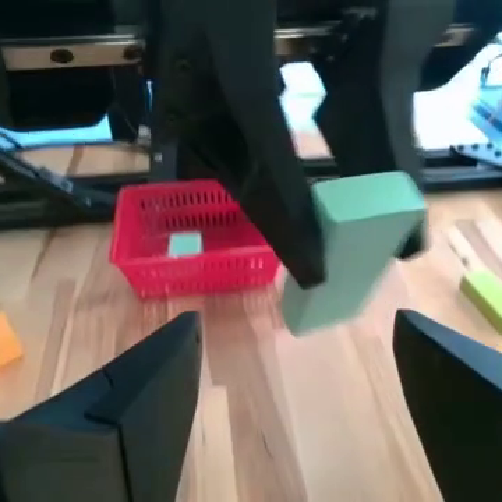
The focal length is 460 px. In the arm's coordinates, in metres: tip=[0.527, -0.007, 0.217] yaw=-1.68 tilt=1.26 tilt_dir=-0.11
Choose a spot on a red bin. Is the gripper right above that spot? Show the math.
Red bin: at (195, 240)
Spot straight below the gripper: below the image
Gap right in the image ≈ -0.074 m
Gap up in the image ≈ 0.274 m
Image right, in the arm's axes = (cos(yaw), sin(yaw)) = (cos(-1.68), sin(-1.68)) = (-0.109, -0.994)
Image up, in the arm's axes = (-sin(yaw), cos(yaw)) = (0.994, -0.109)
Move = gap right * image right + gap up * image up = -0.074 * (-0.109, -0.994) + 0.274 * (0.994, -0.109) = (0.280, 0.044) m
Goal = tip + move = (0.527, -0.007) + (0.280, 0.044) = (0.807, 0.037) m
Length of the move = sqrt(0.280^2 + 0.044^2) = 0.283 m
Lined up (within 0.02 m)? 0.283 >= 0.02, so no
